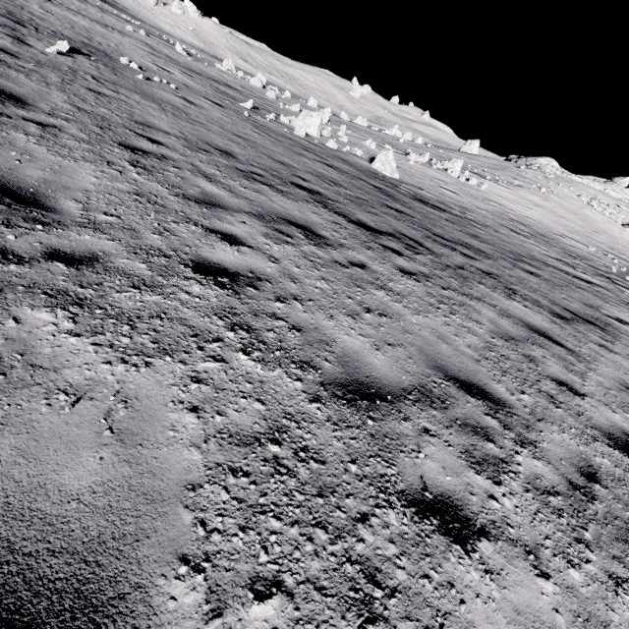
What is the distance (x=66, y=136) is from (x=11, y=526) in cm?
611

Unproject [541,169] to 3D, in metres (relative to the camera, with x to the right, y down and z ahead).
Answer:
(38.27, -24.49, 53.12)

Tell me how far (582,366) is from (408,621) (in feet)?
21.0

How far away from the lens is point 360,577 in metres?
1.83

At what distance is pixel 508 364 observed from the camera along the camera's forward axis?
16.0ft

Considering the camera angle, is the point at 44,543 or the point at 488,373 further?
the point at 488,373

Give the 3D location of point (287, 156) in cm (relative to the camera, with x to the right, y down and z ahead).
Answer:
(-98, -571, 1138)

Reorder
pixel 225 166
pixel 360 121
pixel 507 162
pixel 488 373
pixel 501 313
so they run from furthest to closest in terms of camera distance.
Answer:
pixel 507 162 → pixel 360 121 → pixel 225 166 → pixel 501 313 → pixel 488 373

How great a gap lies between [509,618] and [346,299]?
338cm

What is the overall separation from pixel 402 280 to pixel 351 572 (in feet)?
16.0

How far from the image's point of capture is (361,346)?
3.69 metres

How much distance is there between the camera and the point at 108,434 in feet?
6.27

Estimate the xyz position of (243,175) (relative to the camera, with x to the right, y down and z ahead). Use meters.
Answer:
(-1.67, -3.26, 7.37)

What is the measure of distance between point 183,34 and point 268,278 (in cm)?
8165

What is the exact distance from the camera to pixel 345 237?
6684mm

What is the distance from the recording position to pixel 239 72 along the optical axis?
35.8m

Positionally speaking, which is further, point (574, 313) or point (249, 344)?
point (574, 313)

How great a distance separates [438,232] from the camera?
36.7 feet

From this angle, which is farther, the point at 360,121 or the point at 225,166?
the point at 360,121

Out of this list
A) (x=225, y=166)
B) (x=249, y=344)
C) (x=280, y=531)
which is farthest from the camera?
(x=225, y=166)

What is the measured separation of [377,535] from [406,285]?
4.46 m

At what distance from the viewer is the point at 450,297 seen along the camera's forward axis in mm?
6270

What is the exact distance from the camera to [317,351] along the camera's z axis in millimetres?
3312
